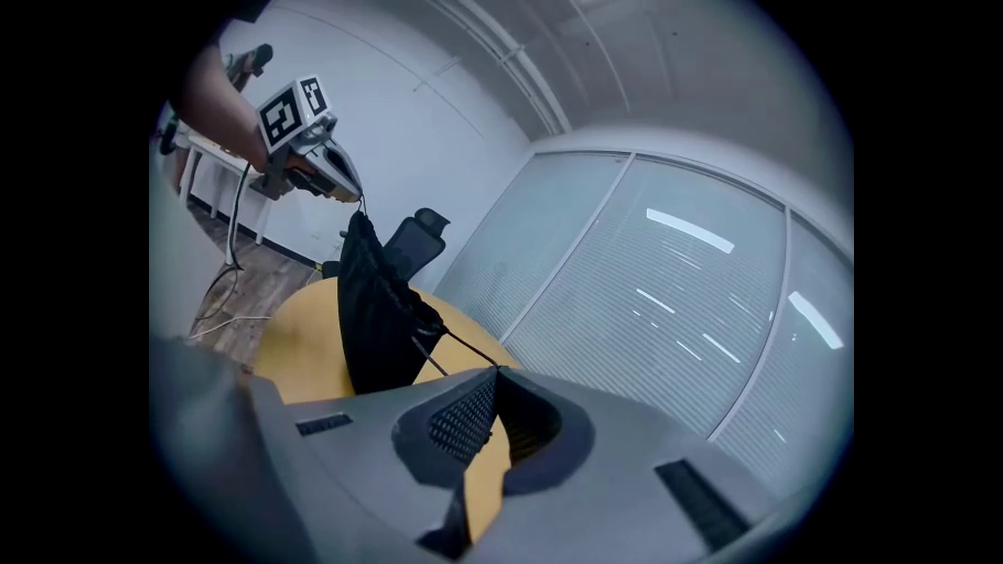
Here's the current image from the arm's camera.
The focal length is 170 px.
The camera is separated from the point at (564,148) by 1.2 m.
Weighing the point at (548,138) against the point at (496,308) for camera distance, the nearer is the point at (496,308).
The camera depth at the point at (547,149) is 1.4 m.
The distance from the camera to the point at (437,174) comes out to 1.3 m.
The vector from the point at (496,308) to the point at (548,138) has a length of 1.9 m.
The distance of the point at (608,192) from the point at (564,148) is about 0.8 m.
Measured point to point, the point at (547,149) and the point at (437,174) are 1.1 m apart.
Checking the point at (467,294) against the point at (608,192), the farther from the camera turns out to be the point at (467,294).
